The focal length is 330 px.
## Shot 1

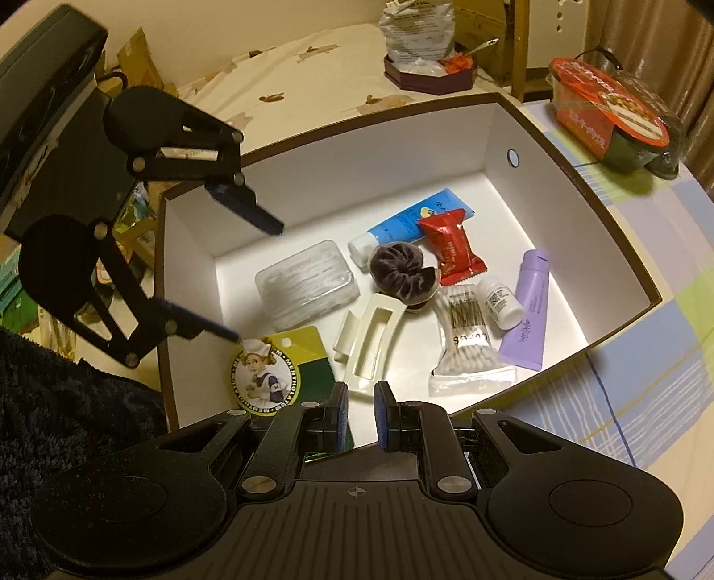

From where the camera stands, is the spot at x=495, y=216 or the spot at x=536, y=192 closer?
The spot at x=536, y=192.
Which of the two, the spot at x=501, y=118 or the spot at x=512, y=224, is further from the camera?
The spot at x=512, y=224.
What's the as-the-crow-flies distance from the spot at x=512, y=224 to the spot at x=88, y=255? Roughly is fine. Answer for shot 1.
14 inches.
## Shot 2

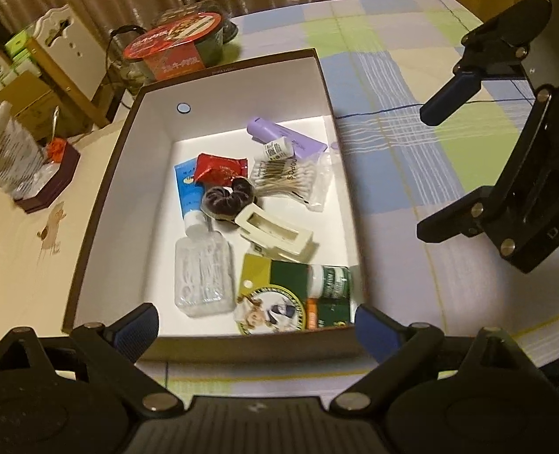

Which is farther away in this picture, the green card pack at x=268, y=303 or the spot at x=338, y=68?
The spot at x=338, y=68.
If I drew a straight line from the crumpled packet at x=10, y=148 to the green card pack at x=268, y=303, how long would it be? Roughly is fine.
44 inches.
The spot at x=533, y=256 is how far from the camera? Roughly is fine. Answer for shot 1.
11 inches.
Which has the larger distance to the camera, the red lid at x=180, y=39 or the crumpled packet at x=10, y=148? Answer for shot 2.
The crumpled packet.
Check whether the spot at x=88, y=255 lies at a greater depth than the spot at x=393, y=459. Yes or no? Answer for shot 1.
No.
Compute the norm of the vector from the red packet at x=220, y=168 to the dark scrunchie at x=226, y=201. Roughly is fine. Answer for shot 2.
3 inches.
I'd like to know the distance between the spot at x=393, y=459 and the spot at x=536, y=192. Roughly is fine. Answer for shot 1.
11 inches.
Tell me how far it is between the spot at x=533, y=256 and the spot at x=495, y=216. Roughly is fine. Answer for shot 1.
3 inches.
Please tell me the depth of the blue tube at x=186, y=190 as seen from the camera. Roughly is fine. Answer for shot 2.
16 inches.
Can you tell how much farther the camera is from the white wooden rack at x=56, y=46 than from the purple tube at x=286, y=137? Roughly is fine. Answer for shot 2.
17 inches.
